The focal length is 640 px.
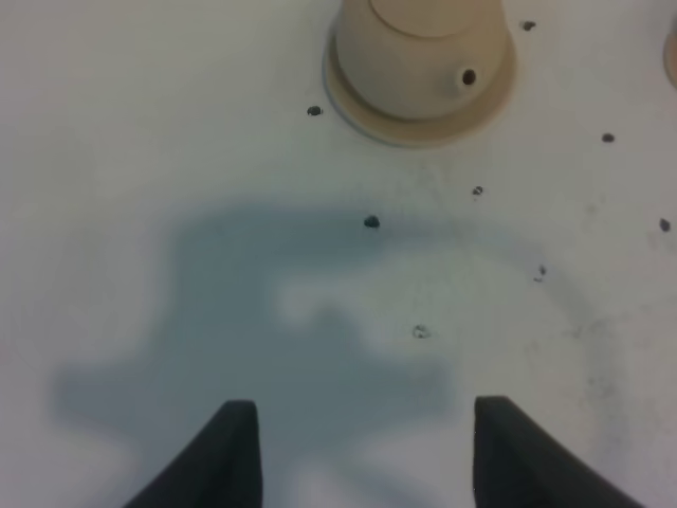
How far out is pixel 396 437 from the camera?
281mm

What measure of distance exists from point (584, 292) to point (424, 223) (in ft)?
0.27

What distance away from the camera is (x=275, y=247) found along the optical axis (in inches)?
12.83

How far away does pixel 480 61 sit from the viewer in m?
0.31

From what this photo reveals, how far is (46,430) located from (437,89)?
9.51 inches

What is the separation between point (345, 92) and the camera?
1.163 feet

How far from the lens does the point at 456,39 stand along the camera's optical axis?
0.990 feet

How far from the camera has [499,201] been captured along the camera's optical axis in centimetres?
33.0

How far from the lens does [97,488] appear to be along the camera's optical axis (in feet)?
0.92

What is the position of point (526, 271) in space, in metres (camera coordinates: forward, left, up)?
(0.311, -0.091, -0.010)

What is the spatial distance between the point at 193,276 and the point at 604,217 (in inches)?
8.12

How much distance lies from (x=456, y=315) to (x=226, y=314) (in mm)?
110

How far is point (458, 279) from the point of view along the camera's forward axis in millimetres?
312

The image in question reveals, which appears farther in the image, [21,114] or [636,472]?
[21,114]

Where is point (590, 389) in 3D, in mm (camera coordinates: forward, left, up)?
(285, -111, -61)

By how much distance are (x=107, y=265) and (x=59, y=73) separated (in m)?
0.14

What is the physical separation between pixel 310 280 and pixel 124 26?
20.9 centimetres

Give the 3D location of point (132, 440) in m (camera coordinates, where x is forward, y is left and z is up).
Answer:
(0.287, 0.091, -0.084)

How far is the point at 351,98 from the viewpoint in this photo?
0.35 m

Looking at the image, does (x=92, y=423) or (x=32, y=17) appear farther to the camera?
(x=32, y=17)
